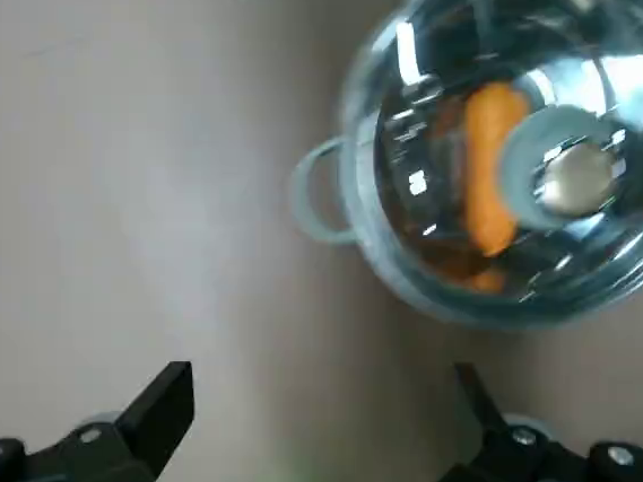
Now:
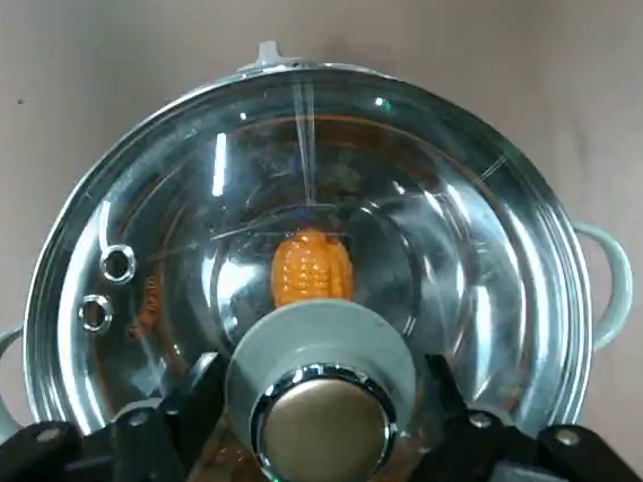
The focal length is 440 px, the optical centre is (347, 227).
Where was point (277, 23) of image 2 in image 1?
out of view
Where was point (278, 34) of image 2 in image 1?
out of view
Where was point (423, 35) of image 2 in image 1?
out of view
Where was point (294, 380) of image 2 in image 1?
[565, 146]
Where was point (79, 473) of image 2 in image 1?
on the gripper
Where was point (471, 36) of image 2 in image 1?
out of view
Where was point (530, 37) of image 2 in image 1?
out of view
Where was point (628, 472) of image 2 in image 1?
on the gripper
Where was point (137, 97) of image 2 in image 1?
out of view
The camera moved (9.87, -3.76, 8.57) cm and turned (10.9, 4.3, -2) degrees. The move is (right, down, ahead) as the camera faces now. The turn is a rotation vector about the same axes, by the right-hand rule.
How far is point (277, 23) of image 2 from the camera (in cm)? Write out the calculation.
In image 1: out of view, so can't triangulate
Depth by eye ≈ 29.6 cm
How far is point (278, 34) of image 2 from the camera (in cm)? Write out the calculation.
In image 1: out of view, so can't triangulate
Depth by eye ≈ 29.7 cm
